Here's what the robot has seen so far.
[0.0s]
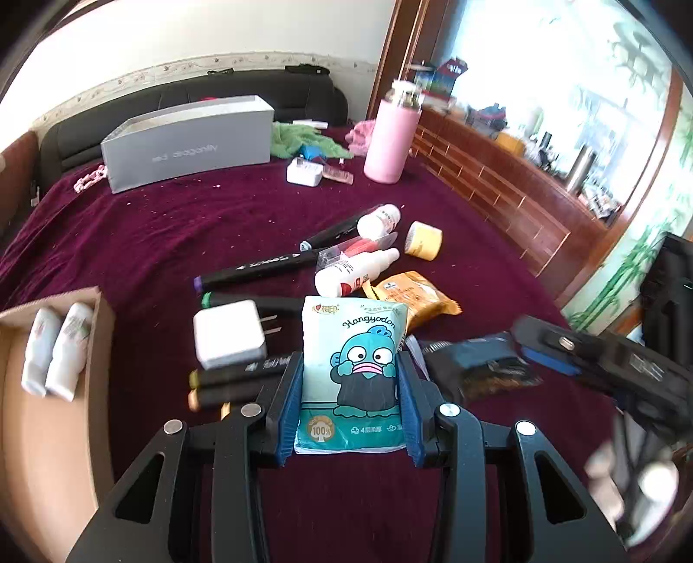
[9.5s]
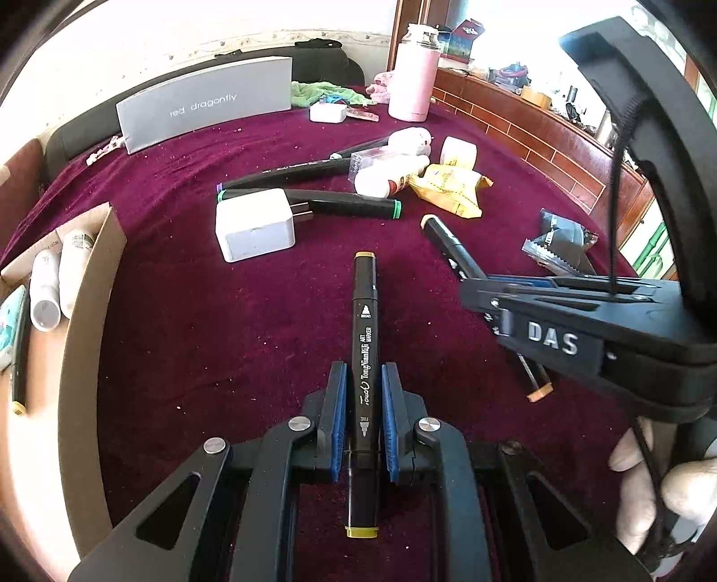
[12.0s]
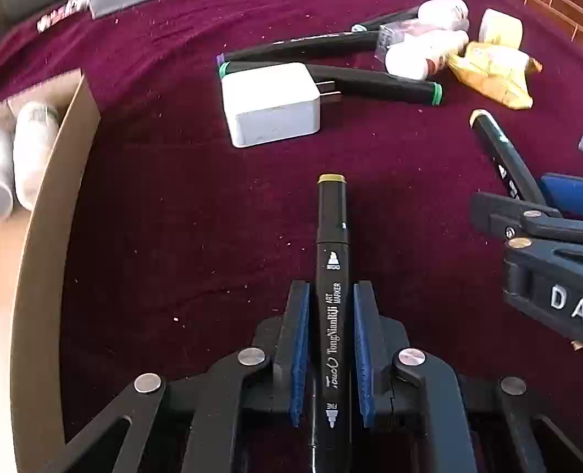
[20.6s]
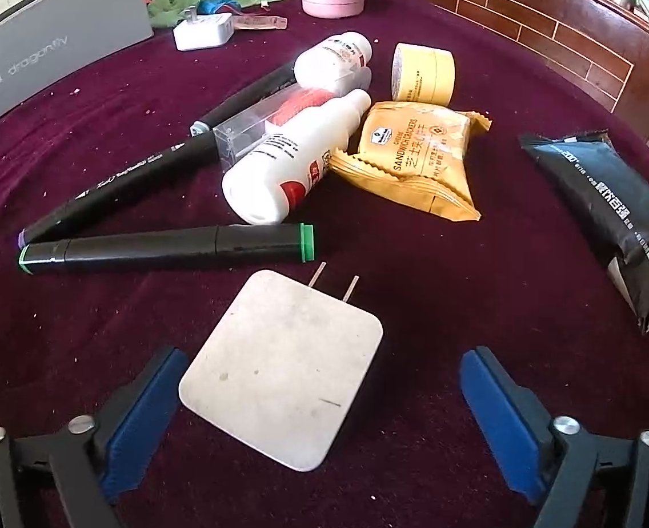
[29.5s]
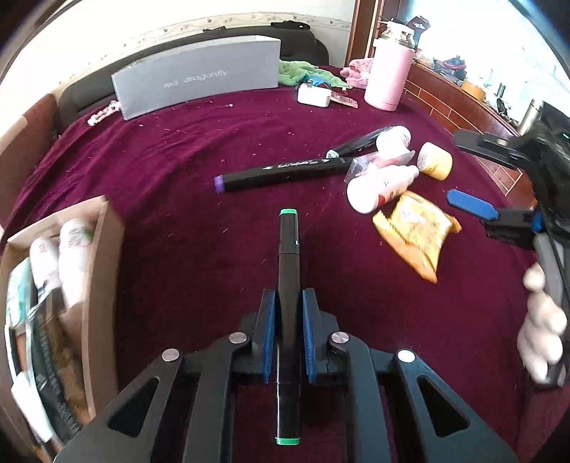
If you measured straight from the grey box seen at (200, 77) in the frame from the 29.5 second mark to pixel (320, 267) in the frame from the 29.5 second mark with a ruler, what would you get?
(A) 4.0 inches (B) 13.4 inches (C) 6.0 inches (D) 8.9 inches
B
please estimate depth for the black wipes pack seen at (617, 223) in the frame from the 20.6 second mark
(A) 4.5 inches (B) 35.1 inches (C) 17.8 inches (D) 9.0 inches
A
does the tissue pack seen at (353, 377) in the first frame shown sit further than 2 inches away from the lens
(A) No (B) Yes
B
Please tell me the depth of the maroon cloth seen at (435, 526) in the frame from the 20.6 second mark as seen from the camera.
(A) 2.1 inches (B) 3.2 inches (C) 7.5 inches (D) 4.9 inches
B
